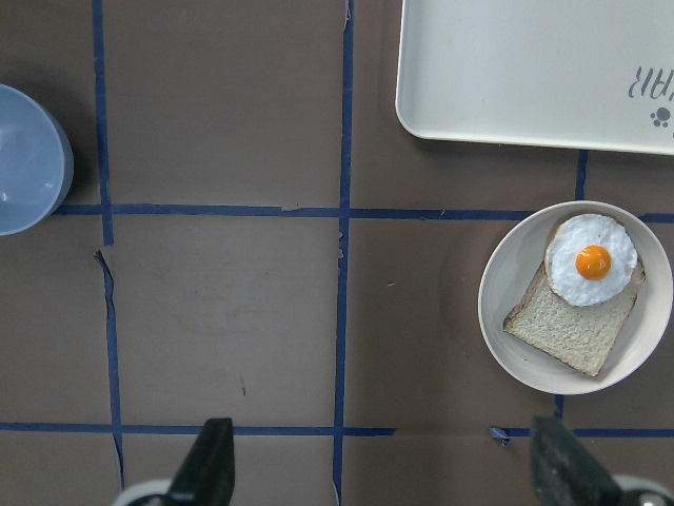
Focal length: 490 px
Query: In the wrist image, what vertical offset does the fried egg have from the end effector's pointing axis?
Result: The TCP, moving up or down in the tool frame to center on the fried egg, needs to go 2.1 cm up.
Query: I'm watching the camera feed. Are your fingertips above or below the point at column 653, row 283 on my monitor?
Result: The fingertips appear below the point at column 653, row 283 in the picture.
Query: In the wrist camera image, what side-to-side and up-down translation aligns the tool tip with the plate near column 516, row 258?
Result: In the plane at right angles to the fingers, the tool must move to align with the plate near column 516, row 258 by 16.6 cm to the right and 1.5 cm up.
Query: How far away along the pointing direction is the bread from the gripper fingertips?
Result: Along the tool axis, the bread sits beyond the tool tip by 33.6 cm.
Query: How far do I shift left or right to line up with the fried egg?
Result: Laterally, the fried egg lies away from the gripper tips by 23.0 cm to the right.
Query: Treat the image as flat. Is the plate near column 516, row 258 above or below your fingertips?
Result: In the image, the plate near column 516, row 258 is above the fingertips.
